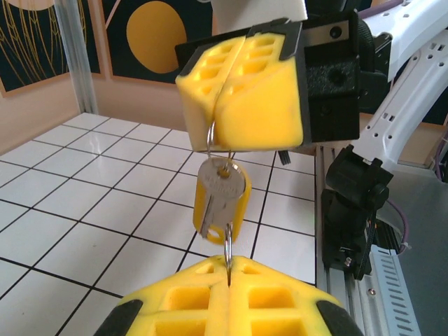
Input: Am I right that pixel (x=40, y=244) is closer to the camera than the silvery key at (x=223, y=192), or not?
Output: nope
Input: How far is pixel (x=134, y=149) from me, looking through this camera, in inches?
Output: That's 27.0in.
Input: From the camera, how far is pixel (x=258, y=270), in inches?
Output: Roughly 3.1in.
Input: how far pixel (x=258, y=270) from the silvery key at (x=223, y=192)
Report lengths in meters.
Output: That's roughly 0.030m.
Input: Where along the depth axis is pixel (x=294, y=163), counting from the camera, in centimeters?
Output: Approximately 68.5cm.
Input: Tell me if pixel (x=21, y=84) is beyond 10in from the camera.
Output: yep
